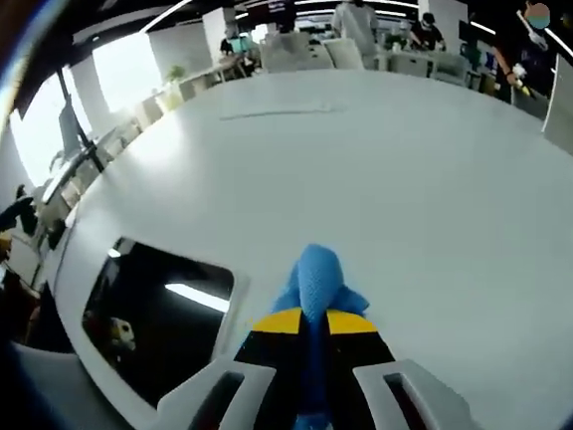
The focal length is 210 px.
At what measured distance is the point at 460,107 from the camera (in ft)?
1.277

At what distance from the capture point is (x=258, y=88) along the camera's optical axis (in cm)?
67.9

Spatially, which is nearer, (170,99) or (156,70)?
(170,99)

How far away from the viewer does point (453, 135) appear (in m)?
0.282

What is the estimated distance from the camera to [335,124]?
13.61 inches

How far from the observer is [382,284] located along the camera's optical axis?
0.149m

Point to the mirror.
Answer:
(158,312)

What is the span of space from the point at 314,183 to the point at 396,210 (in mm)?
99

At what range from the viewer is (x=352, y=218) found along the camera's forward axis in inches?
7.88

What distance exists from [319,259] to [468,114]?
1.925 feet

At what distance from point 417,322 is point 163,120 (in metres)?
0.952

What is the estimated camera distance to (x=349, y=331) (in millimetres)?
79

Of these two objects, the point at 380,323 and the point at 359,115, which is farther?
the point at 359,115

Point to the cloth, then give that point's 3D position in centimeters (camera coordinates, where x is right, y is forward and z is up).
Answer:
[315, 283], at (1.6, 11.3, -3.8)

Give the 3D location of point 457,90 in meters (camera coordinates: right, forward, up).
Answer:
(0.679, 0.526, 0.519)

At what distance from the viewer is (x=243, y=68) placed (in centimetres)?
329.6

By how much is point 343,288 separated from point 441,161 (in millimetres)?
255

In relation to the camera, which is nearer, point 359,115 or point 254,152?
point 254,152

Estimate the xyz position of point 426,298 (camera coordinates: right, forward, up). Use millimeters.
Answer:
(110, 131, -67)
